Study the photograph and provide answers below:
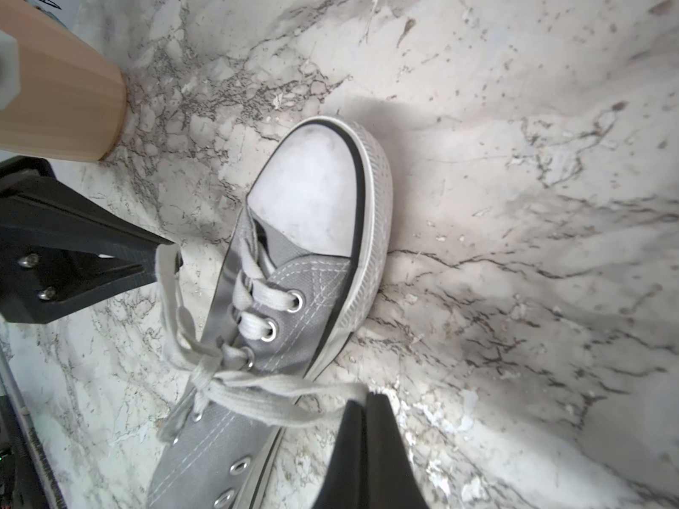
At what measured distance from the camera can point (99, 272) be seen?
176 mm

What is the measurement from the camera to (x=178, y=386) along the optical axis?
23.0 centimetres

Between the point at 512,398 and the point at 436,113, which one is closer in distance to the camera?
the point at 512,398

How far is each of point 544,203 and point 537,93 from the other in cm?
4.6

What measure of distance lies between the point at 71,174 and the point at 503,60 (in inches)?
19.26

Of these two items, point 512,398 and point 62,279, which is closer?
point 512,398

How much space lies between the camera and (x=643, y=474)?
0.298ft

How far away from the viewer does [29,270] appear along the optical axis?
142mm

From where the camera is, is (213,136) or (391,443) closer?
(391,443)

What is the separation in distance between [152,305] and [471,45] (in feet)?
0.96

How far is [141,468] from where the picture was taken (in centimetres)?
24.5

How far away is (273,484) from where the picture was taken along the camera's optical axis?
0.567ft

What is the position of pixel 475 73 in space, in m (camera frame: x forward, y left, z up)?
(0.133, -0.066, 0.082)

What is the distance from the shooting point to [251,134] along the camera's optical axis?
214 millimetres

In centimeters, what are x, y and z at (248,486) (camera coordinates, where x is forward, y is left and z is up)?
(15.2, 4.7, -11.2)

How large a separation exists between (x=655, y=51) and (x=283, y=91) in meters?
0.19

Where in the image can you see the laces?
(285, 396)

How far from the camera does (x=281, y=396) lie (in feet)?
0.43
